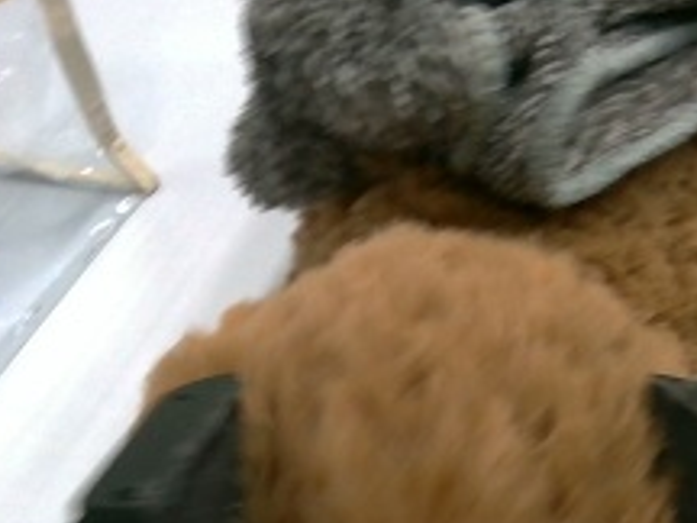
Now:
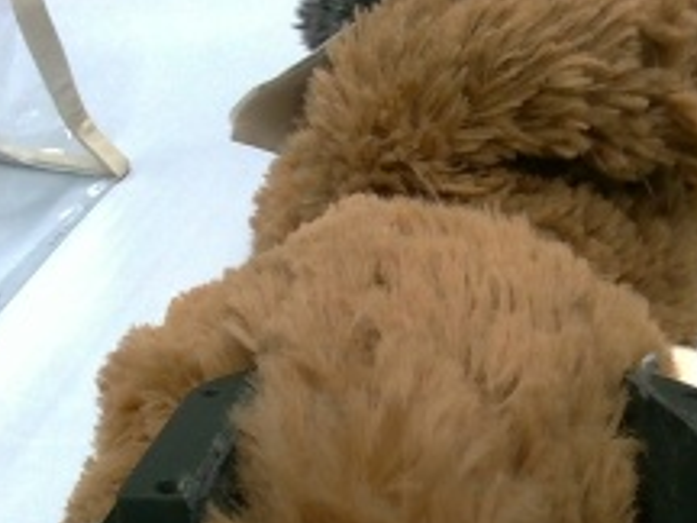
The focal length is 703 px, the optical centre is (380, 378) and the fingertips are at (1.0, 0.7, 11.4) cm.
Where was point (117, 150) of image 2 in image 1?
[147, 166]
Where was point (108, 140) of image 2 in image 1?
[138, 157]
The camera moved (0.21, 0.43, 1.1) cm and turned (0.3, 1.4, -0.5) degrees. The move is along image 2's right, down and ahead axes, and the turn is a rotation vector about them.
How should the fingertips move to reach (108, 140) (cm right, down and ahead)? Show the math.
Match in image 1: (138, 157)
Lens distortion: small
Corrected for the turn = (138, 157) rotated by (-0.3, -1.4, 0.5) degrees = (121, 157)
Disparity in y = 157 - 140 = 17 px
Pixels from centre = 157 - 378 = -221 px
Depth = (focal length × move down - pixels from centre × move ahead) / disparity = (703 × 0.43 - (-221) × 1.1) / 17 = (302.29 - (-243.1)) / 17 = 545.39 / 17 = 32.1 cm
Right of the camera = (x - centre x) × depth / focal length = (108 - 380) × 32.1 / 703 = -12.4 cm
Down from the camera = (y - centre y) × depth / focal length = (140 - 378) × 32.1 / 703 = -10.9 cm
Offset = (right, down, depth) - fingertips = (-12.4, -10.9, 32.1) - (1.0, 0.7, 11.4) = (-13.4, -11.6, 20.7) cm
Would closing now pinch that exact spot? no
